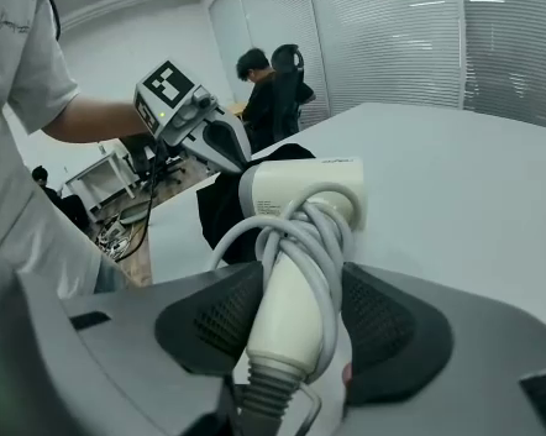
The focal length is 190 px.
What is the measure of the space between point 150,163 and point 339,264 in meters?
2.794

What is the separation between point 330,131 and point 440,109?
1.436 feet

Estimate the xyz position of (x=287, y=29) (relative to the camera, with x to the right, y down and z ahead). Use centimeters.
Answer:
(5.1, -164.1, 114.3)

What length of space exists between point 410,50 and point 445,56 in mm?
211

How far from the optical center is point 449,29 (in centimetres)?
37.3

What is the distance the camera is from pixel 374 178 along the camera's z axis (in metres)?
0.304

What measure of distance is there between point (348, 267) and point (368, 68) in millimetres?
1426

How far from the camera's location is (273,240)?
10.2cm

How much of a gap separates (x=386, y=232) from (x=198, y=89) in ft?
1.073

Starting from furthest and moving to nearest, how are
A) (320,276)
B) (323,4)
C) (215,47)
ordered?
(215,47) > (323,4) > (320,276)

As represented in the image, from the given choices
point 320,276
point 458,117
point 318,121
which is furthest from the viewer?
point 318,121

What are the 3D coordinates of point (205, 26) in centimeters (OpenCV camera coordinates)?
(-118.8, -277.4, 192.2)

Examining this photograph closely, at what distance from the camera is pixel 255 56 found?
1040mm

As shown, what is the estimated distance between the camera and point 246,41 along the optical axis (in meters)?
1.618

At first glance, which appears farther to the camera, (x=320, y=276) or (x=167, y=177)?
(x=167, y=177)

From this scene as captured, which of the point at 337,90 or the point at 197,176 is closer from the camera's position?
the point at 337,90

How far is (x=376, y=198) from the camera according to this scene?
270 mm

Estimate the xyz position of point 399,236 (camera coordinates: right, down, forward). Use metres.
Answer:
(0.159, 0.030, 0.209)

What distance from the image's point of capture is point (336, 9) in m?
0.741

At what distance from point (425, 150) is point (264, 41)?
2.060 m

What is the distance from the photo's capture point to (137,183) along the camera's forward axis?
2578 millimetres

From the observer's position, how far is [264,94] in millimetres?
1014

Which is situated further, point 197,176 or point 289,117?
point 197,176
